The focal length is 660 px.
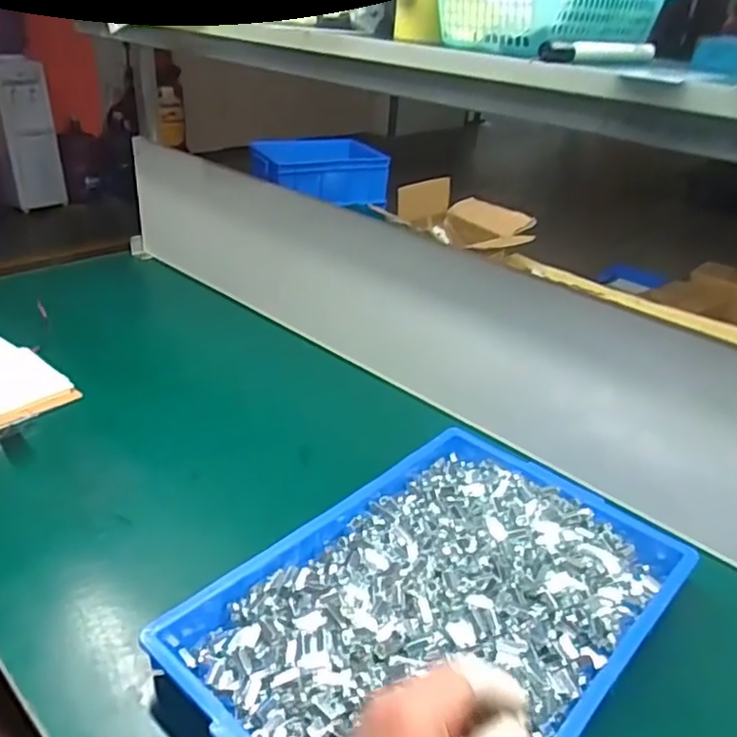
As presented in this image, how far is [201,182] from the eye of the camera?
44.48 inches

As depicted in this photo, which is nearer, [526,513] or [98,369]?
[526,513]

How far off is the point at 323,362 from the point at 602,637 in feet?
1.821

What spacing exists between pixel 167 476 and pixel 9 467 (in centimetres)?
17.2

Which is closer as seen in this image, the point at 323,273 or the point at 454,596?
the point at 454,596

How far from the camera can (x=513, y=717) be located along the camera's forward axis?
1.237 feet

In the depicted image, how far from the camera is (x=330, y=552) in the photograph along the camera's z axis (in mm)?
606

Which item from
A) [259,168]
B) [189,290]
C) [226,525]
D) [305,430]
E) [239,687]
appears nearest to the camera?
[239,687]

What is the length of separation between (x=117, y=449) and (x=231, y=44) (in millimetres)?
530

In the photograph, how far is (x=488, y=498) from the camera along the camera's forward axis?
2.161ft

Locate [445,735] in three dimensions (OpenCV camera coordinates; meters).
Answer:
(0.039, 0.185, 0.336)

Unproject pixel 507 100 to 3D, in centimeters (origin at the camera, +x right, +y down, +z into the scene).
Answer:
(13.0, -25.1, 62.3)

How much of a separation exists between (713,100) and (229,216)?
0.801m

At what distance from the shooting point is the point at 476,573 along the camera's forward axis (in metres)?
0.583

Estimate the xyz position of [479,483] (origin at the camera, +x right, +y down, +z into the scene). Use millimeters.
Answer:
(114, 118, 682)

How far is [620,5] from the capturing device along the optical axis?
2.043 feet

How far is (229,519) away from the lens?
0.744 m

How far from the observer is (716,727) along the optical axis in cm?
52.1

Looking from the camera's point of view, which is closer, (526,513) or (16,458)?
(526,513)

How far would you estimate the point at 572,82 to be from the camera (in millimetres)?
540

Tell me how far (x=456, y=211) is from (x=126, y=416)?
0.824m

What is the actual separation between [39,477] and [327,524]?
34.4 centimetres

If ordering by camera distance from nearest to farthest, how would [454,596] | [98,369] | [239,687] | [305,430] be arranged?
[239,687] < [454,596] < [305,430] < [98,369]
